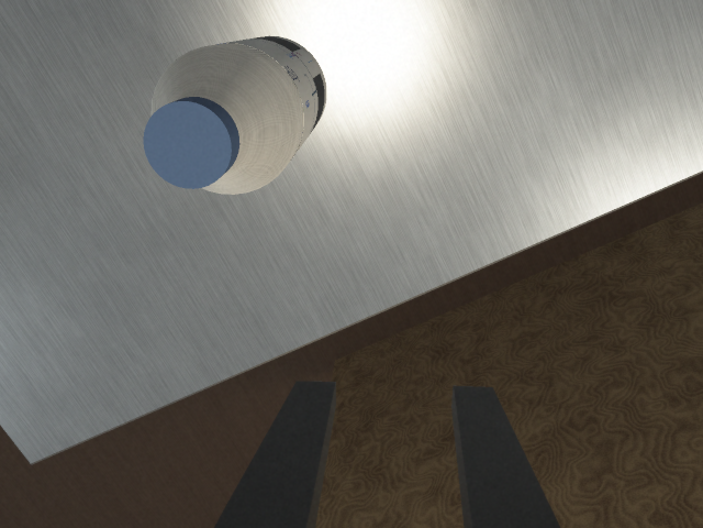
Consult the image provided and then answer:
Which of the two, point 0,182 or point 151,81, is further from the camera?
point 0,182

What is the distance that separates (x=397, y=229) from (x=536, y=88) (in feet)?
0.39

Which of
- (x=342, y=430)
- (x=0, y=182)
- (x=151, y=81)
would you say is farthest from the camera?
(x=342, y=430)

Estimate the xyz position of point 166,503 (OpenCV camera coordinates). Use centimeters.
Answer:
(-38.9, 50.4, 147.2)

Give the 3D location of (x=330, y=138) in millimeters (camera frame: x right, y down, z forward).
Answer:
(-13, -75, 411)

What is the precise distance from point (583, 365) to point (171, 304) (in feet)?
2.12

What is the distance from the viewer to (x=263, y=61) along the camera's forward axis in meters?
0.28

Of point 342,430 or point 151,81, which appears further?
point 342,430

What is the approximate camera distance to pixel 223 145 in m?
0.24

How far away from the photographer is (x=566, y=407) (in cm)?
85.7

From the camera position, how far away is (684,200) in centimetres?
118.2

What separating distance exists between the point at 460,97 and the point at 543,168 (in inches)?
2.62

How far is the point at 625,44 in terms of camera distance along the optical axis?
0.38 metres

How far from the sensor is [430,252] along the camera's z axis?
1.416 feet

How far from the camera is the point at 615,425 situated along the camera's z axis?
78.3 centimetres

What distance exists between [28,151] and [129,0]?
0.11 metres

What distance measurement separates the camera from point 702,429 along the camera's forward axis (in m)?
0.71
